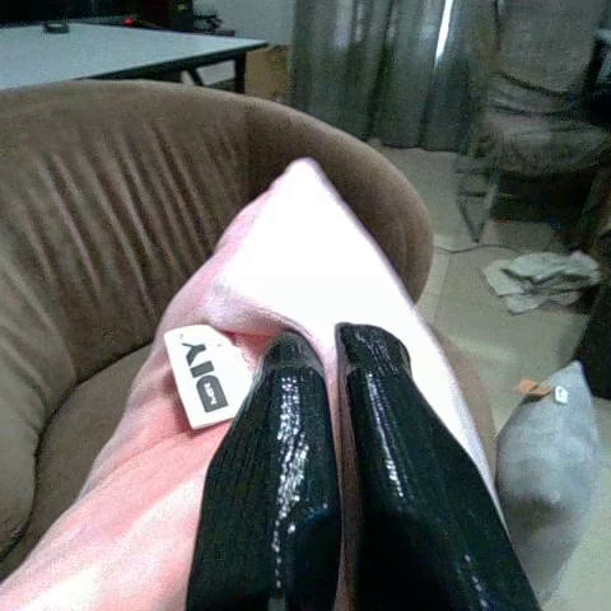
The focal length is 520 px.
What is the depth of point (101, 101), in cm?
75.5
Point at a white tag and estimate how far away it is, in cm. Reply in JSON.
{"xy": [211, 369], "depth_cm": 12.6}
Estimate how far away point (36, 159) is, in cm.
67.2
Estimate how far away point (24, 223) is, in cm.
64.9
